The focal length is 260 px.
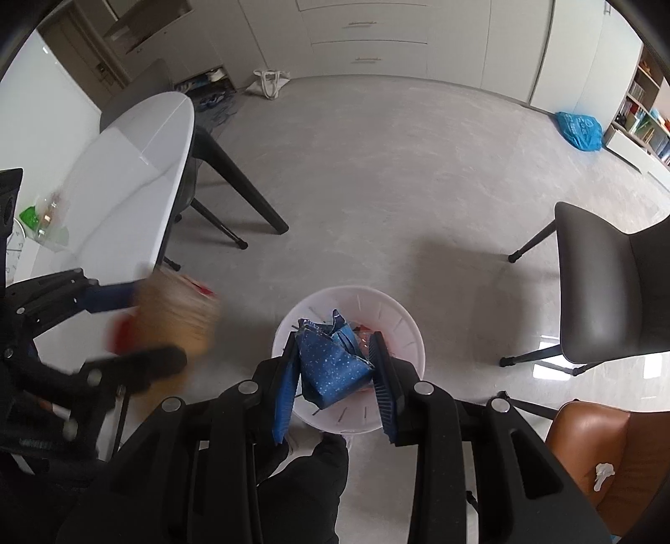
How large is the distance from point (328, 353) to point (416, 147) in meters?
1.286

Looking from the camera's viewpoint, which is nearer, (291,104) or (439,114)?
(439,114)

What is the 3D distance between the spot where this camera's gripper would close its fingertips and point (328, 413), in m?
0.356

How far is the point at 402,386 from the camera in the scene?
0.082 metres

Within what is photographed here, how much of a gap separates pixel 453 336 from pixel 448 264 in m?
0.270

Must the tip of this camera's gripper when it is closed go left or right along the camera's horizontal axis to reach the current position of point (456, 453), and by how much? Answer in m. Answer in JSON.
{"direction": "right", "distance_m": 0.031}

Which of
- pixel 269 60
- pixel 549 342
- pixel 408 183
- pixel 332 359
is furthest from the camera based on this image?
pixel 269 60

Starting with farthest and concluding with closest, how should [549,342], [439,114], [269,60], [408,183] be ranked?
1. [269,60]
2. [439,114]
3. [408,183]
4. [549,342]

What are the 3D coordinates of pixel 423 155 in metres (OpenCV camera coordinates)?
(0.432, -0.585, 1.102)

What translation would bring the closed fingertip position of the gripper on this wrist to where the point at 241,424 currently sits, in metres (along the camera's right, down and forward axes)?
(-0.028, 0.007, -0.067)

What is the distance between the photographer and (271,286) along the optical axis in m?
1.018

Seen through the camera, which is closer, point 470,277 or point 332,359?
point 332,359

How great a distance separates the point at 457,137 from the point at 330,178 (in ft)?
2.363

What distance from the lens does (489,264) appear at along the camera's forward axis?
2.884 feet

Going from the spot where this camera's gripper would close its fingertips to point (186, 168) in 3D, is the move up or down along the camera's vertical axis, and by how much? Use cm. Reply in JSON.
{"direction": "up", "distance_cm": 19.9}

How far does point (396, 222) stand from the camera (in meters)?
1.009

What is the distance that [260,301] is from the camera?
1007 mm

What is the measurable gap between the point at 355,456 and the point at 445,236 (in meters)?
0.898

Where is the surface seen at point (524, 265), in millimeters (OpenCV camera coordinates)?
(773, -44, 845)

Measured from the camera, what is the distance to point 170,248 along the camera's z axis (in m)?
1.221

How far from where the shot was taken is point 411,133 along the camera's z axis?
45.77 inches

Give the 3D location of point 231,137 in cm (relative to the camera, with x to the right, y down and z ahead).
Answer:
(-68.1, -92.2, 144.7)

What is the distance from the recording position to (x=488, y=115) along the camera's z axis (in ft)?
3.733

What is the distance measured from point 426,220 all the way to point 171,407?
105.2 cm

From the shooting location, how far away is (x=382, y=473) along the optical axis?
2.322 ft

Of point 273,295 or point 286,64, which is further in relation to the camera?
point 286,64

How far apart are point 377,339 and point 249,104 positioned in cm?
207.5
